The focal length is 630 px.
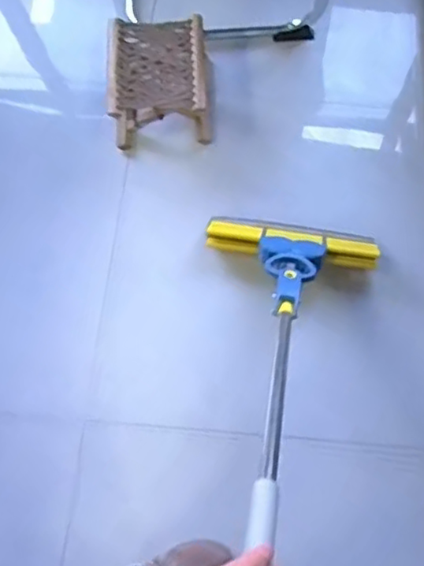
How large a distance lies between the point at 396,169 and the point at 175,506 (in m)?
0.86

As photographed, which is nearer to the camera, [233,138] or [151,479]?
[151,479]

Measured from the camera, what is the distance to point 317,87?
1.48 metres

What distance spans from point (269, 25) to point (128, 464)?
1.04m

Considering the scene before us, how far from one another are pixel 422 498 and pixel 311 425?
26.1 cm

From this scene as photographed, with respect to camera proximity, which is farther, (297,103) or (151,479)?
(297,103)

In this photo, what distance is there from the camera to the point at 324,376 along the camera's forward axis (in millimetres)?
1375

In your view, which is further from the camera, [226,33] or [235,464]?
[226,33]

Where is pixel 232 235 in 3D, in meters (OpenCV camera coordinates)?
(0.044, -0.102, 1.338)

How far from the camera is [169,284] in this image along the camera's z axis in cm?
145.4

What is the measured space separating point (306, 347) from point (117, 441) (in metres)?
0.43

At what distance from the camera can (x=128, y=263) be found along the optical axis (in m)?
1.46

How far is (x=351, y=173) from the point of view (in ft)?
4.67

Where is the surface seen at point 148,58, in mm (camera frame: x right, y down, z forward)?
(-138, -489, 1350)

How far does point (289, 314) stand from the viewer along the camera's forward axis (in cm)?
108.4

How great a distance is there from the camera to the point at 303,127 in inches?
57.40

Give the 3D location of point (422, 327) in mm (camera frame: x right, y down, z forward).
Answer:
(443, 94, 1308)

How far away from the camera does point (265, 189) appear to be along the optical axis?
1419 mm

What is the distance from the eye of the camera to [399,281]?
1333mm

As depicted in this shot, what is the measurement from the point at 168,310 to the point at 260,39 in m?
0.70

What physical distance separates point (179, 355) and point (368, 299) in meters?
0.44
